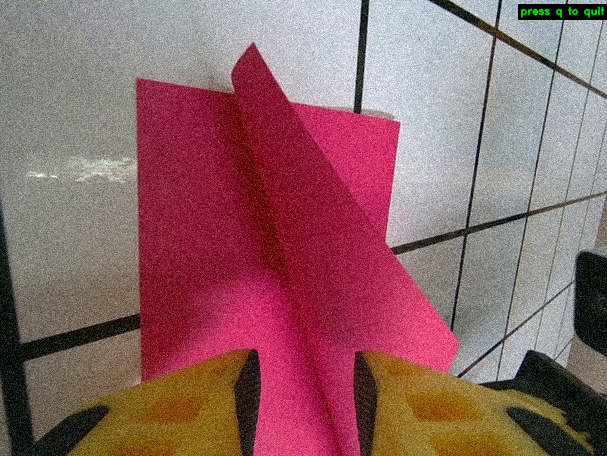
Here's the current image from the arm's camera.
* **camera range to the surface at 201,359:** 0.104 m
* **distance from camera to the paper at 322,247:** 0.099 m
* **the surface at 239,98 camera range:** 0.088 m
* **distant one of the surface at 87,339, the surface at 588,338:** The surface at 588,338
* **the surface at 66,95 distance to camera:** 0.071 m
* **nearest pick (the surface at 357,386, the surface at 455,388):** The surface at 455,388
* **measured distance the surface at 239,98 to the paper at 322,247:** 0.042 m
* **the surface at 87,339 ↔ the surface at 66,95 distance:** 0.051 m
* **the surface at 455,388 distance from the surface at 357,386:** 0.027 m
